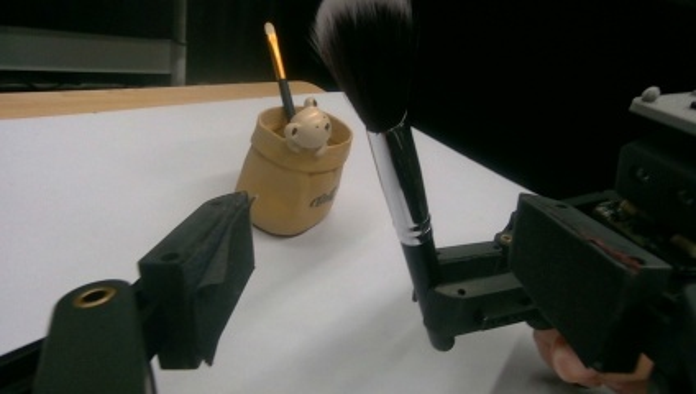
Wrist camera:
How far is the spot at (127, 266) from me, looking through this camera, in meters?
Roughly 0.217 meters.
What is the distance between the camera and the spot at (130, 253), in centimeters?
22.6 centimeters or so.
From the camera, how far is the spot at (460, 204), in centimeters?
About 40.4 centimeters from the camera.
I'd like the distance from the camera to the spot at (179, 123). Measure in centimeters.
Roughly 37.8 centimeters from the viewpoint.
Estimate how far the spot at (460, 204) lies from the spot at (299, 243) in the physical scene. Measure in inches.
Looks like 8.2 inches.
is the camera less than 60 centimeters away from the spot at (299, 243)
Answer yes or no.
yes
